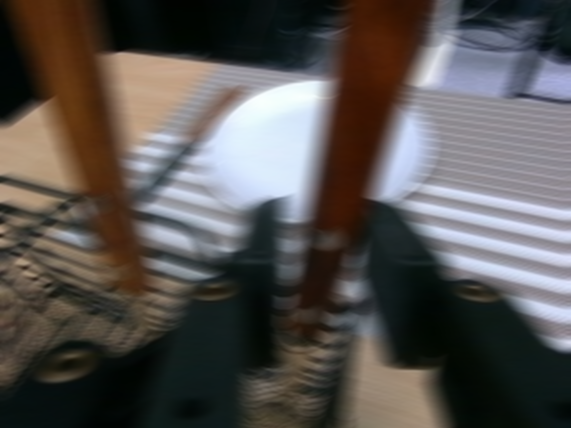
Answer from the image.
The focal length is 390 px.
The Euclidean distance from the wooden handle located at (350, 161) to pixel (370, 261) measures 2.5 centimeters.
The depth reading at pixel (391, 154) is 35.3 centimeters.
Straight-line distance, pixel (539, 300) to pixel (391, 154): 16.5 centimeters.
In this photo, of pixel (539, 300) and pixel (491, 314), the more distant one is pixel (539, 300).
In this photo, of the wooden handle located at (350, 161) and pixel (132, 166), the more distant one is pixel (132, 166).
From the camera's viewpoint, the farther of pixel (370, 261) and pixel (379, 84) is pixel (370, 261).
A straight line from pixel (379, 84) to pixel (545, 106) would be 41.5 centimeters long.
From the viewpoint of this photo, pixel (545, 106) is 38.8 centimeters away.
